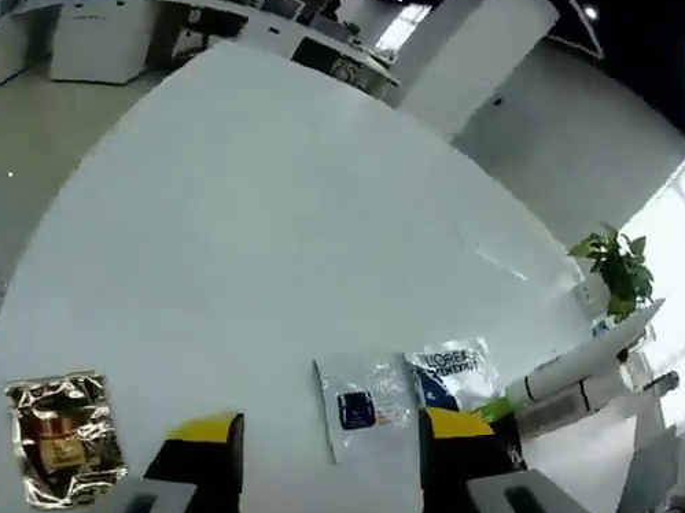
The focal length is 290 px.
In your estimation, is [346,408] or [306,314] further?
[306,314]

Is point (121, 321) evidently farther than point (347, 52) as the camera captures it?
No

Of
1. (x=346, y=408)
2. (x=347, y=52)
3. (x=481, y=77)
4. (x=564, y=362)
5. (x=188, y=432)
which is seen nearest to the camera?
(x=188, y=432)

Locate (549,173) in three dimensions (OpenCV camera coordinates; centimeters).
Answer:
(195.4, -82.9, 215.0)

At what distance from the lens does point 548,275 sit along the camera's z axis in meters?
0.62

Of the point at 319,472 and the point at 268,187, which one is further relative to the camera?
the point at 268,187

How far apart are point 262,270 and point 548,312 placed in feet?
1.75

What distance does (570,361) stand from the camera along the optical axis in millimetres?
170

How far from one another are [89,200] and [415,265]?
0.934 feet

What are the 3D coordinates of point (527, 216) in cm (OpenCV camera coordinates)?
(73.4, -17.6, 97.6)

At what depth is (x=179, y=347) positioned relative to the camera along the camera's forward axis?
12.4 centimetres

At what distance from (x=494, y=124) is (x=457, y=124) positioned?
2.332 ft

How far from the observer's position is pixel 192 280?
15.2 cm

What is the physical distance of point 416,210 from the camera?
367 mm

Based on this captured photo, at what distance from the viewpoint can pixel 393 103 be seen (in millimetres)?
2341

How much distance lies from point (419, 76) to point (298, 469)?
266.4cm

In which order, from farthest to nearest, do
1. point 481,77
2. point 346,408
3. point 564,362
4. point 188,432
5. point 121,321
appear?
point 481,77, point 564,362, point 346,408, point 121,321, point 188,432

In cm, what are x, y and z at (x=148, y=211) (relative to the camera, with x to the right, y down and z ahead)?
(-12.8, -3.3, 16.2)

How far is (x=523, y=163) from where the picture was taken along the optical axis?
7.881 feet

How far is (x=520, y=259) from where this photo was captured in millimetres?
526

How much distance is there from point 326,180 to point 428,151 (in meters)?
0.44

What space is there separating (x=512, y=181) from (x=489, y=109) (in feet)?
3.33

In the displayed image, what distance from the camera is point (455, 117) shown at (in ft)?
7.83
